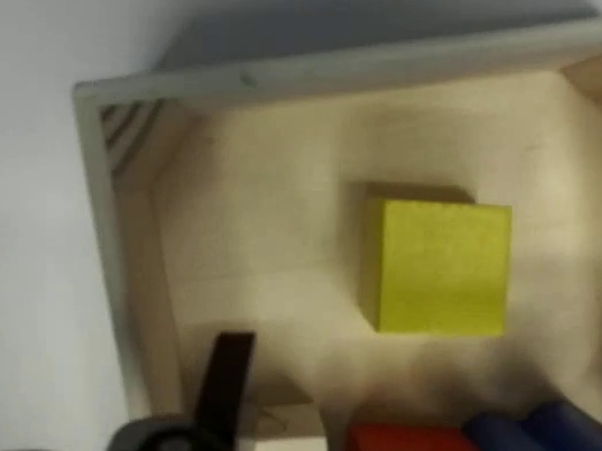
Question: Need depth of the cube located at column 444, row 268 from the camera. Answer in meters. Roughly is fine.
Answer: 0.19 meters

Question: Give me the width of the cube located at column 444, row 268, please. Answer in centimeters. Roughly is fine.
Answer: 3 centimeters

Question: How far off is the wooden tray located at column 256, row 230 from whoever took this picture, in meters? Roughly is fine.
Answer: 0.22 meters

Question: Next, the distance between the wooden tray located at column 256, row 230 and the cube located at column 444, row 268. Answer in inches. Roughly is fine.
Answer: 2 inches

